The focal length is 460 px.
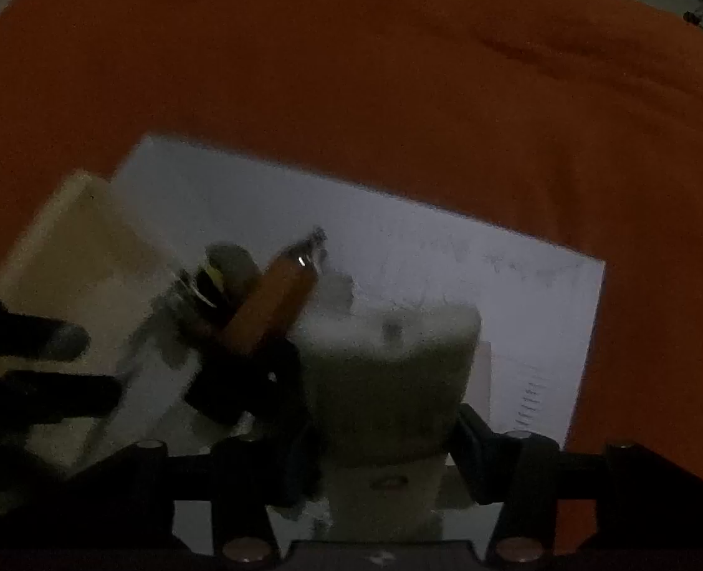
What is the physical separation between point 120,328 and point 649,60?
0.507 metres

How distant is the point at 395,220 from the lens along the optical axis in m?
0.275

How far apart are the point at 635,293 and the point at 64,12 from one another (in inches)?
38.56

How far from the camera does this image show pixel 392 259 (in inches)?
10.32

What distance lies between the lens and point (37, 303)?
0.202 m

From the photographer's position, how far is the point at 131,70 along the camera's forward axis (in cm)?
45.9

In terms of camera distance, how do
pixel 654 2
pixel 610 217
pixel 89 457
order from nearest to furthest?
1. pixel 89 457
2. pixel 610 217
3. pixel 654 2

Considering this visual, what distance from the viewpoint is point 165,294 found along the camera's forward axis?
0.258 metres

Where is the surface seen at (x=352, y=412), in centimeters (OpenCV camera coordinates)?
(0.0, 3.1, 11.2)

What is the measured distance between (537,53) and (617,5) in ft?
0.565

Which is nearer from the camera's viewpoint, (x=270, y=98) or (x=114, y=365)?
(x=114, y=365)

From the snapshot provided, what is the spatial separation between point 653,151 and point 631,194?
60 millimetres

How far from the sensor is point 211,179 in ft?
1.041

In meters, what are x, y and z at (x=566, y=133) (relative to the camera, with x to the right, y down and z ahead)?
(0.166, -0.122, 0.323)

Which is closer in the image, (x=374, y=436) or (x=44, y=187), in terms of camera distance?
(x=374, y=436)

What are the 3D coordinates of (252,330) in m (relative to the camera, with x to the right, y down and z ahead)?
(-0.049, 0.022, 0.226)

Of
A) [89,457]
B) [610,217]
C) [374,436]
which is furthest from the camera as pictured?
[610,217]

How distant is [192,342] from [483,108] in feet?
0.917

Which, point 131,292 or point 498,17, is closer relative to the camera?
point 131,292

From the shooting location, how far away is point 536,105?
0.342m

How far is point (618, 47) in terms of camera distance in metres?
0.367

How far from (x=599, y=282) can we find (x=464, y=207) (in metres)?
0.106

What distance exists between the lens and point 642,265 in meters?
0.263
